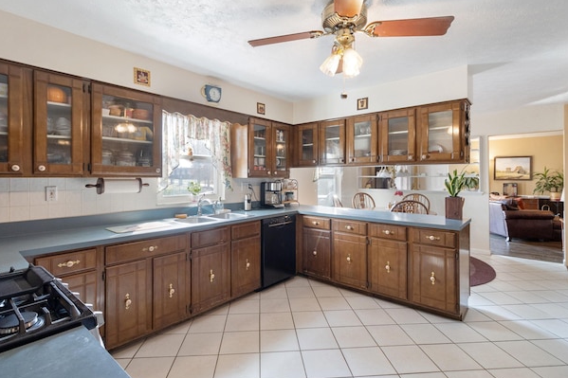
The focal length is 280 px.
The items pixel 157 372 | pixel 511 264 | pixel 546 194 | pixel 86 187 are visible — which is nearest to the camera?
pixel 157 372

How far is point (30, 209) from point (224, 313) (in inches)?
72.0

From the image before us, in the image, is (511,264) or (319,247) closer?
(319,247)

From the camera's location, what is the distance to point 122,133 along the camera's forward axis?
2.47 m

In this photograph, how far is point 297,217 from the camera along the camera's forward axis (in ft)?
12.1

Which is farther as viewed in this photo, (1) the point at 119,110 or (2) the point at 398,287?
(2) the point at 398,287

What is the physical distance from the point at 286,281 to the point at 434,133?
2469 millimetres

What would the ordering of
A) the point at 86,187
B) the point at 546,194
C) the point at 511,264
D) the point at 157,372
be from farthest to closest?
the point at 546,194, the point at 511,264, the point at 86,187, the point at 157,372

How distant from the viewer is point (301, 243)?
3.71 meters

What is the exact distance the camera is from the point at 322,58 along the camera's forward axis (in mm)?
2753

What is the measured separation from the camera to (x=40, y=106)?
6.64 feet

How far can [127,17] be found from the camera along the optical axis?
6.78ft

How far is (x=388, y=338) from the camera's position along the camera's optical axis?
7.57 ft

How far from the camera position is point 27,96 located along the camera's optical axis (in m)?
1.98

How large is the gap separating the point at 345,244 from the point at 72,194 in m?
2.73

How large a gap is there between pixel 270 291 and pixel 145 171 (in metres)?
1.89

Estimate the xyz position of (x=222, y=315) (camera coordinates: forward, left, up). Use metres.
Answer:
(2.71, 0.59, -1.23)

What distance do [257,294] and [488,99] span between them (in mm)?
4368

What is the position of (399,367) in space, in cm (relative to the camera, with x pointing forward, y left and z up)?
(196, -81, -125)

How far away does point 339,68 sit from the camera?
7.76ft

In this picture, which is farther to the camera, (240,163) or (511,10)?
(240,163)

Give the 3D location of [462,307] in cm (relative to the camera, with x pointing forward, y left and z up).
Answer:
(257, -163, -109)

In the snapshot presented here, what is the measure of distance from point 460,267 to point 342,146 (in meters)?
1.96
